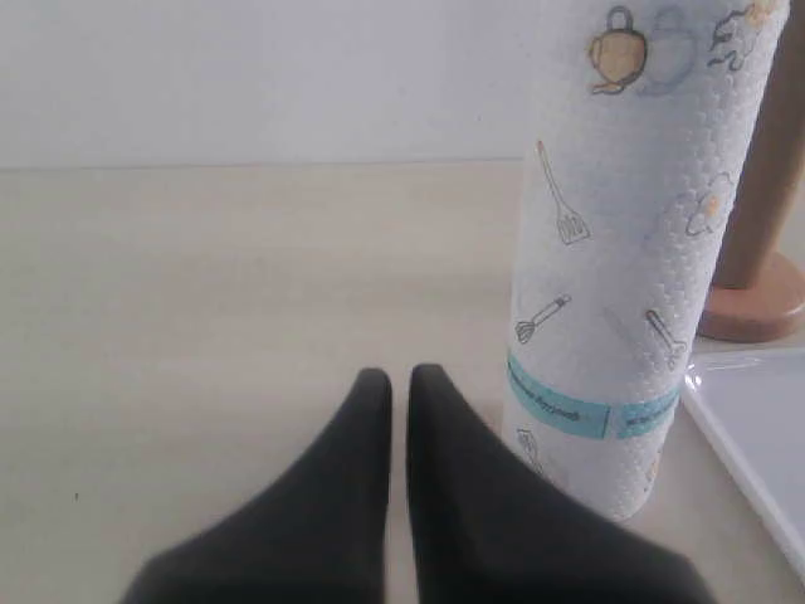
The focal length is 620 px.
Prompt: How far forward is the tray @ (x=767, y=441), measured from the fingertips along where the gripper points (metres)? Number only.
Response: 0.190

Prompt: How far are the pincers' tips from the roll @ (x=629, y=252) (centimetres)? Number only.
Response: 13.5

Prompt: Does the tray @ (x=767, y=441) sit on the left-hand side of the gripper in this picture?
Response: nope

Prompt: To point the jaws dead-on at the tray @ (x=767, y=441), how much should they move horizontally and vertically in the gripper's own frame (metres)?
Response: right by 0.201; down by 0.136

